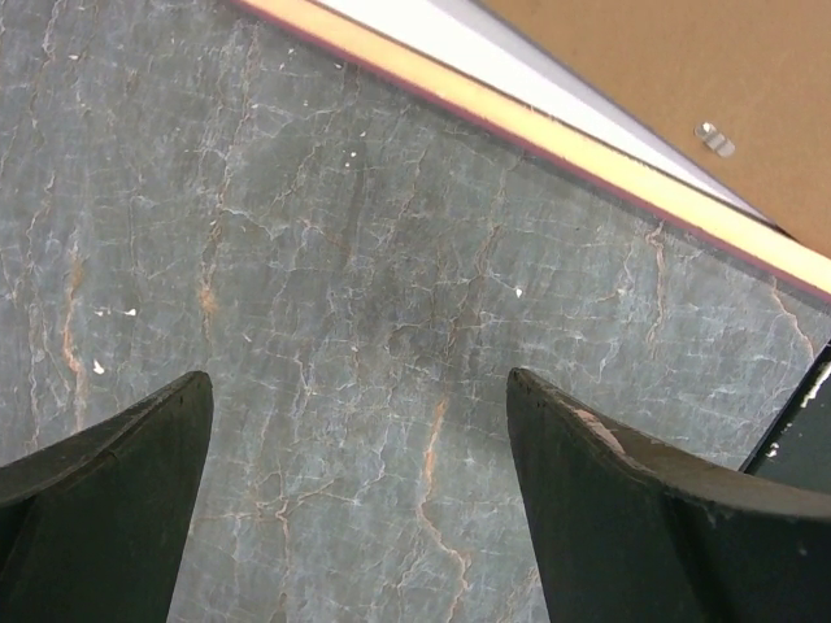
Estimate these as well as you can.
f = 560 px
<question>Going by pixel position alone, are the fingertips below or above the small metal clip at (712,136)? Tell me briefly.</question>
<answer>The fingertips appear below the small metal clip at (712,136) in the photo.</answer>
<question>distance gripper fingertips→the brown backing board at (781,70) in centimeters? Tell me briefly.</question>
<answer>My estimate: 29.5 centimetres.</answer>
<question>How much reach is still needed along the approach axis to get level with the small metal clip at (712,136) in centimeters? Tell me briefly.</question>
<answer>Around 18.2 centimetres to go.</answer>
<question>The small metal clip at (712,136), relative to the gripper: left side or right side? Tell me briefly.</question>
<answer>That's right.</answer>
